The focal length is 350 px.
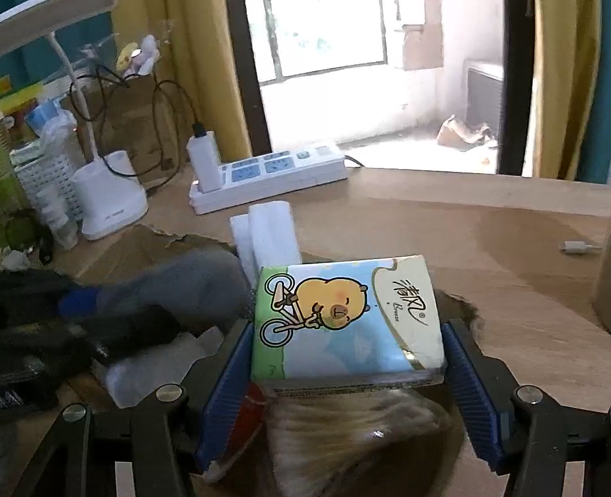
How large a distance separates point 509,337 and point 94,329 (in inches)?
9.23

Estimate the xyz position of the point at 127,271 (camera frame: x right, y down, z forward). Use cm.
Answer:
(-14.7, 2.0, 26.2)

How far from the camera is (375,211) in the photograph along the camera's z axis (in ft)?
1.139

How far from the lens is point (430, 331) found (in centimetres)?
10.5

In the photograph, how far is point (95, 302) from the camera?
0.148 meters

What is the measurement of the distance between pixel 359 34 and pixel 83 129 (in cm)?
202.5

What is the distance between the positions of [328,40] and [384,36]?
37.5cm

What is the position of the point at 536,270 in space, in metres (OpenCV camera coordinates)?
(0.183, 0.020, 0.236)

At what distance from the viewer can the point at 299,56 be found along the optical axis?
198.2cm

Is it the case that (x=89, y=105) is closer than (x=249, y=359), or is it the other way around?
(x=249, y=359)

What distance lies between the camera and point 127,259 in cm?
26.1

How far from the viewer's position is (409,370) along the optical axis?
0.100 meters

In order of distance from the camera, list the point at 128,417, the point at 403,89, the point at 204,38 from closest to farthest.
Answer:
the point at 128,417, the point at 204,38, the point at 403,89

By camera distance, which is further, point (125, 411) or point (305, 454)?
point (305, 454)

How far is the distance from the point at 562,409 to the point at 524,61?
3.753 ft

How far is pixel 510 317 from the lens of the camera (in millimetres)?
210

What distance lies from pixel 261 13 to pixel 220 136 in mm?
1724

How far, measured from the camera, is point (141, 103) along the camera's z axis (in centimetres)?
43.7

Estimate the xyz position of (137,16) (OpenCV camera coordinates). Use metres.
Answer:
(-0.296, -0.376, 0.443)

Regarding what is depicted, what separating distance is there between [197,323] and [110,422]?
0.061 meters

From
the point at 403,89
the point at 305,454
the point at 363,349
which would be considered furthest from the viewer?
the point at 403,89

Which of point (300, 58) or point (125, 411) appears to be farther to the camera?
point (300, 58)

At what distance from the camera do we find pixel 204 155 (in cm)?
36.3
